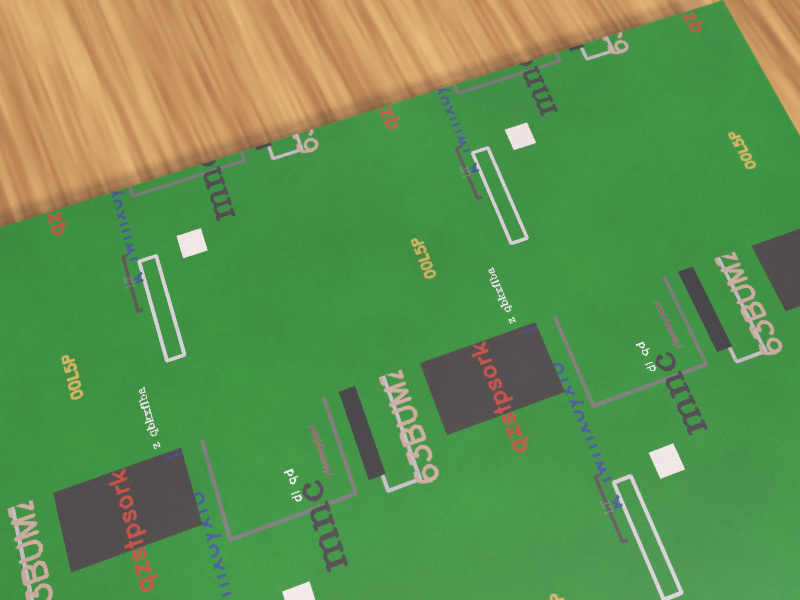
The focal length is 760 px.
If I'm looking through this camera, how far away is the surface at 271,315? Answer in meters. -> Roughly 0.192 m
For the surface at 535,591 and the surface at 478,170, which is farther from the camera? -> The surface at 478,170
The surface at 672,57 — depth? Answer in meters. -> Roughly 0.214 m
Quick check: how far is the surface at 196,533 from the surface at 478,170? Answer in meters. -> Roughly 0.115 m
